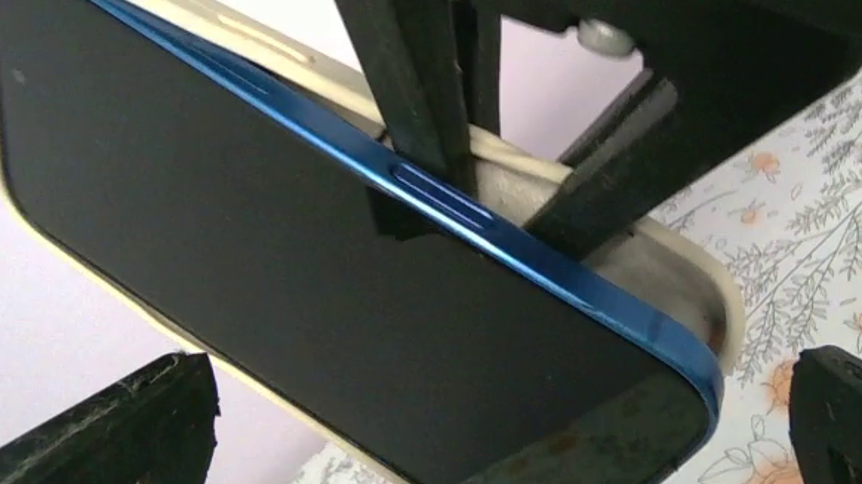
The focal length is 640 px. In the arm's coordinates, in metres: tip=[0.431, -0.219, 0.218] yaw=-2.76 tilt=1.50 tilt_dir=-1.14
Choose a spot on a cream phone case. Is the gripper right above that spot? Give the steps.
Cream phone case: at (652, 261)
Spot straight below the gripper: (587, 460)
Gap right in the picture ~ 0.026 m
Gap up in the picture ~ 0.016 m
Picture right, in the arm's axes = (cos(yaw), sin(yaw)) = (cos(-2.76), sin(-2.76)) = (-0.928, -0.372)
Picture up, in the arm's axes = (-sin(yaw), cos(yaw)) = (0.372, -0.928)
Move = gap right * picture right + gap up * picture up = 0.026 * (-0.928, -0.372) + 0.016 * (0.372, -0.928) = (-0.018, -0.025) m
New position = tip + move = (0.431, -0.219) + (-0.018, -0.025) = (0.413, -0.244) m
Distance to move = sqrt((-0.018)**2 + (-0.025)**2) = 0.031 m
Lined up (within 0.02 m)? 0.031 >= 0.02, so no
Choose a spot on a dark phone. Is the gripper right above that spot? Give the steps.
Dark phone: at (495, 397)
Spot straight below the gripper: (587, 460)
Gap right in the picture ~ -0.009 m
Gap up in the picture ~ 0.009 m
Picture right, in the arm's axes = (cos(yaw), sin(yaw)) = (cos(-2.76), sin(-2.76)) = (-0.928, -0.372)
Picture up, in the arm's axes = (-sin(yaw), cos(yaw)) = (0.372, -0.928)
Move = gap right * picture right + gap up * picture up = -0.009 * (-0.928, -0.372) + 0.009 * (0.372, -0.928) = (0.012, -0.005) m
New position = tip + move = (0.431, -0.219) + (0.012, -0.005) = (0.443, -0.224) m
Distance to move = sqrt(0.012**2 + (-0.005)**2) = 0.013 m
Lined up (within 0.02 m)? 0.013 < 0.02, so yes
